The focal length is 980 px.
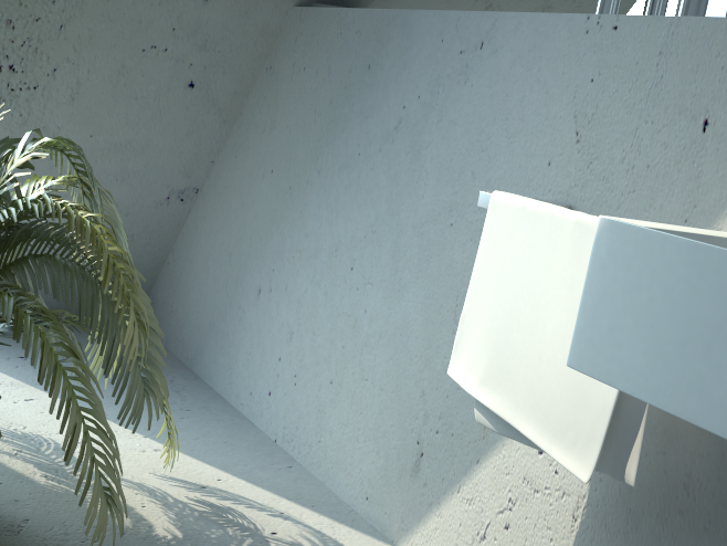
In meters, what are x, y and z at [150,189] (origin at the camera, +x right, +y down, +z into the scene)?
(-0.71, -0.28, 3.31)

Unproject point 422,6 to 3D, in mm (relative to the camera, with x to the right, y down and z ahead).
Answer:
(154, -695, 2537)

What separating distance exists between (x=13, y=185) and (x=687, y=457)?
1.38 metres

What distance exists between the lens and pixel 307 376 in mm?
2678

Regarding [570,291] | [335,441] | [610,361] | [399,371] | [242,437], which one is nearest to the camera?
[610,361]

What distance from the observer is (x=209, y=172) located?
333 cm

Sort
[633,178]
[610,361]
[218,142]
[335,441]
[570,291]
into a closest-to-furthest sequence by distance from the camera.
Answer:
[610,361], [570,291], [633,178], [335,441], [218,142]

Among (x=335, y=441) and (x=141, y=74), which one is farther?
(x=141, y=74)

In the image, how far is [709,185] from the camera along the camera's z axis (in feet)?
5.22

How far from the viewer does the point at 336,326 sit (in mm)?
2567

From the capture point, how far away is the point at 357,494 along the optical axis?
2.43 metres

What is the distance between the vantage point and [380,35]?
2.48 m

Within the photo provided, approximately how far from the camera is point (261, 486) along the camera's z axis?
248 cm

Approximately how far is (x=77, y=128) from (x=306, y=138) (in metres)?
0.75

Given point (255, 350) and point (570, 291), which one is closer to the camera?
point (570, 291)

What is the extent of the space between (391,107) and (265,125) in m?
0.69

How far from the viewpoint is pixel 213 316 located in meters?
3.23

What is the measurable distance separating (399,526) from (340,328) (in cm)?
54

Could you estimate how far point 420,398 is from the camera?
2.23 m

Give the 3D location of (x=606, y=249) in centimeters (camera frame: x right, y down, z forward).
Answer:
(31, -3, 124)

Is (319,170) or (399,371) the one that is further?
(319,170)

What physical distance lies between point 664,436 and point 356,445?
0.98m

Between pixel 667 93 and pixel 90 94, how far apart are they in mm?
1840
